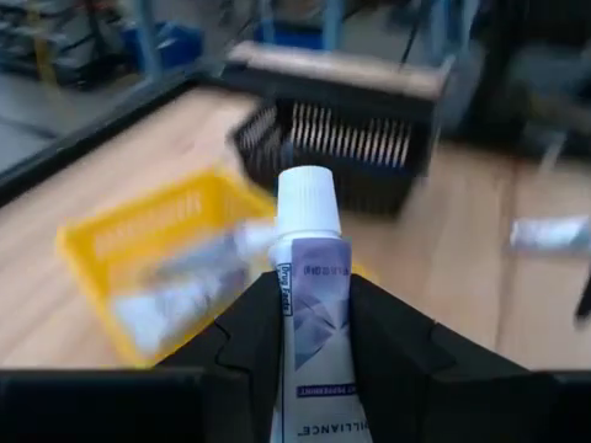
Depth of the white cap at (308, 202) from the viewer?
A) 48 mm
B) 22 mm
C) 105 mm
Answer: C
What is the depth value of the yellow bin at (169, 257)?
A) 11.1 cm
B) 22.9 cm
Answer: B
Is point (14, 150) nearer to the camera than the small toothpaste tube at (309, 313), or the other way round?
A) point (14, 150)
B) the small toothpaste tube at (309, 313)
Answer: B
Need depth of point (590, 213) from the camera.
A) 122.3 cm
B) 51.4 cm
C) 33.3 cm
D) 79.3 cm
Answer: C
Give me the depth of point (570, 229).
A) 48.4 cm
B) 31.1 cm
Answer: B
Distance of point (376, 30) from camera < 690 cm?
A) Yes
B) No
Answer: A
